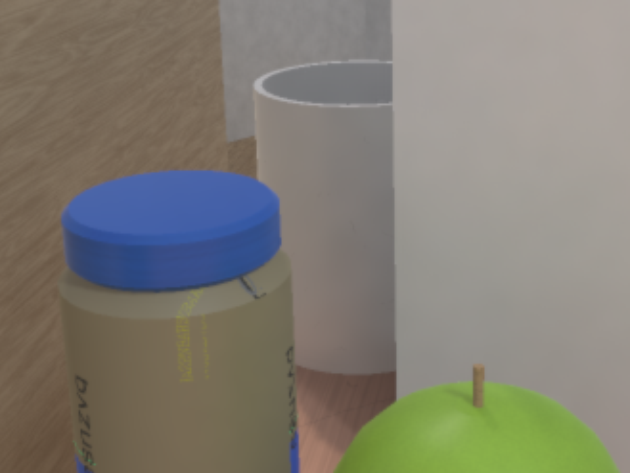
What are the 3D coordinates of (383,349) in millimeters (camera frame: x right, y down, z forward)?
(26, 42, 435)

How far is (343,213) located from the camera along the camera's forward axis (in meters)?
0.416

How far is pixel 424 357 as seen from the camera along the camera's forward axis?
35.8 centimetres

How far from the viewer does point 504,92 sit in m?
0.320

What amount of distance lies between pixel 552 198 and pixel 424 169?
0.038 meters

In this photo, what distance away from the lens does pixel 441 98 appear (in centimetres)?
32.7

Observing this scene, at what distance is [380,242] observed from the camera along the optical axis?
1.376 feet

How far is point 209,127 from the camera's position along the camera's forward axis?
1.693 metres

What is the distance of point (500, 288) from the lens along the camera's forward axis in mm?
341

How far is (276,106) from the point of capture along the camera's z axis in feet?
1.363

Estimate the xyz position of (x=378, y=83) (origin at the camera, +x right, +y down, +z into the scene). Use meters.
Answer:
(0.026, -0.063, 0.474)
